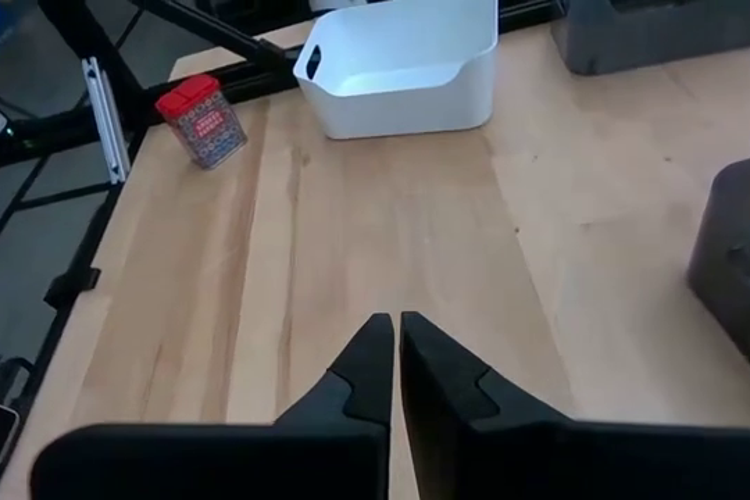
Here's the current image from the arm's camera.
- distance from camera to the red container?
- 47.9 cm
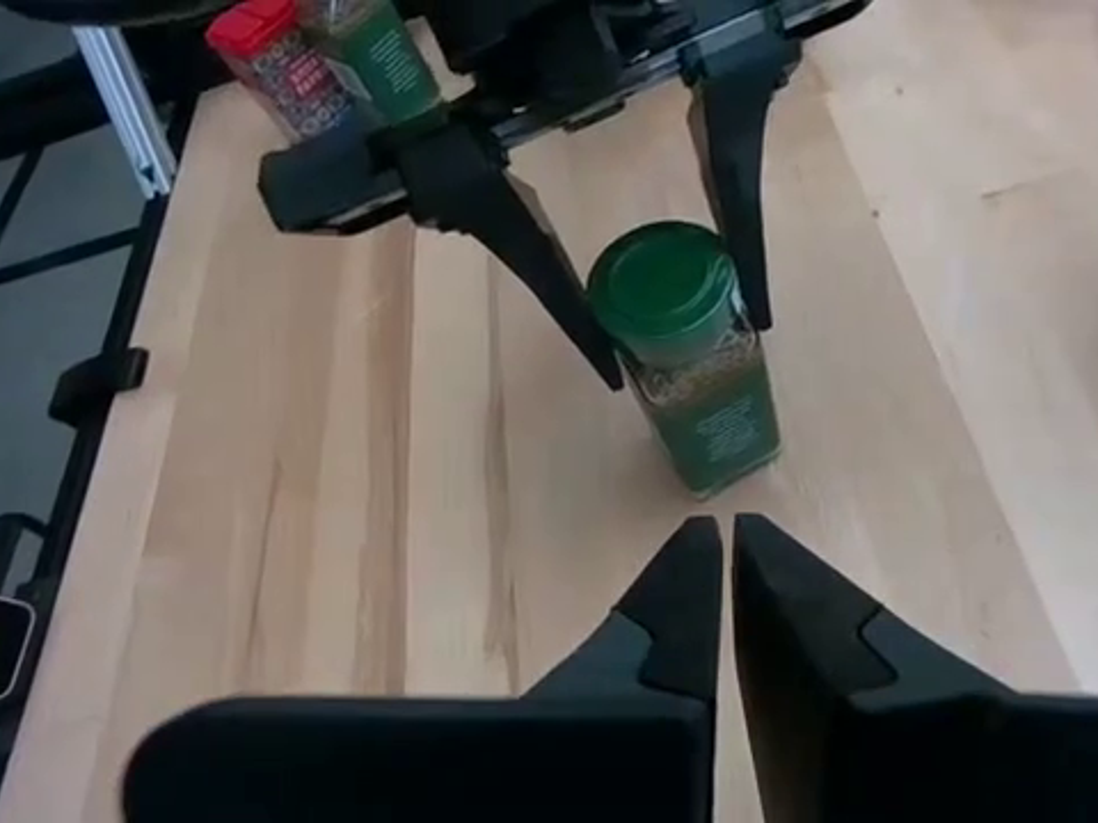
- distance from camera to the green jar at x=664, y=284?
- 21.4 cm
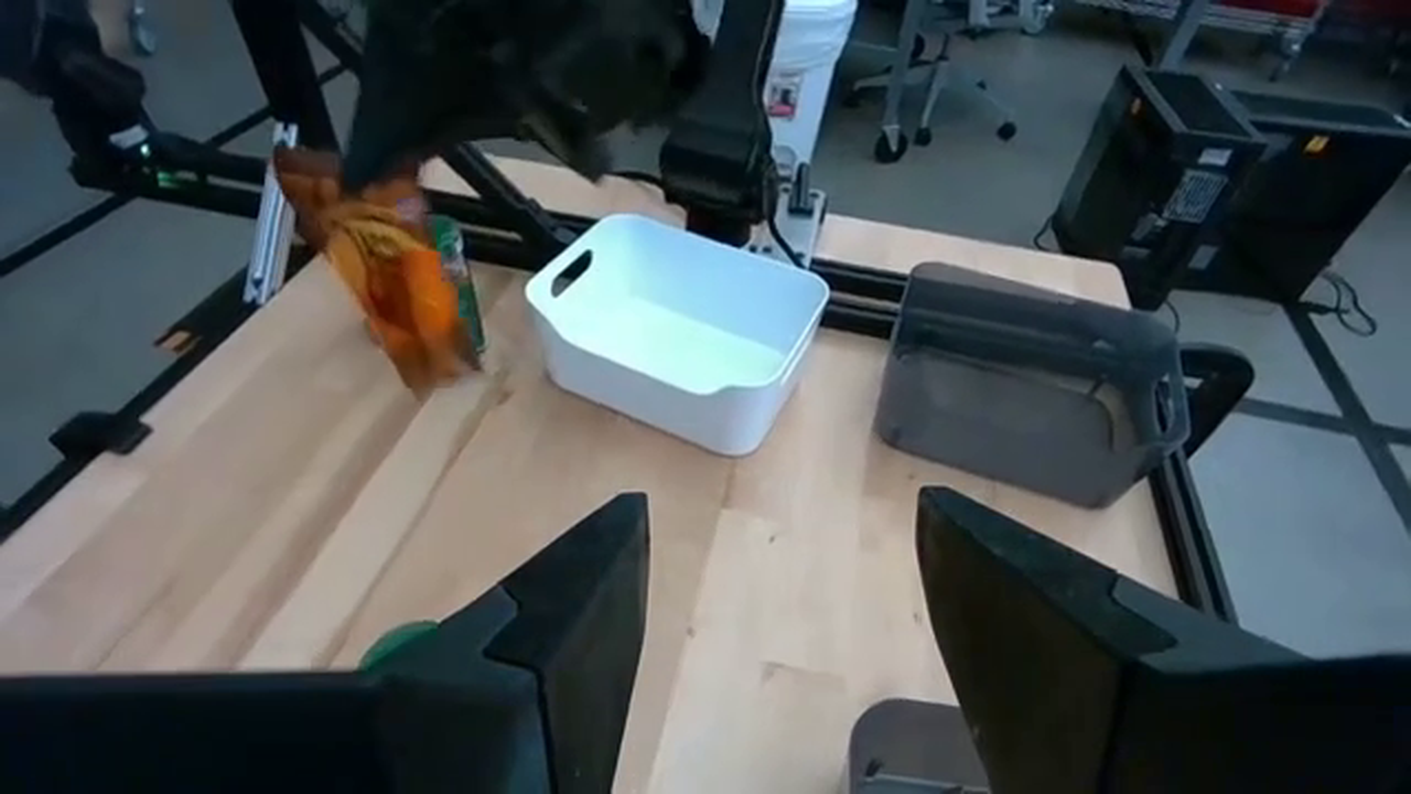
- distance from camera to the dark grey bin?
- 52.0 cm
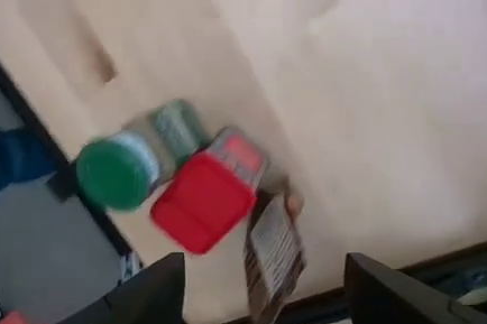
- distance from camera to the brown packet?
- 22.2 cm
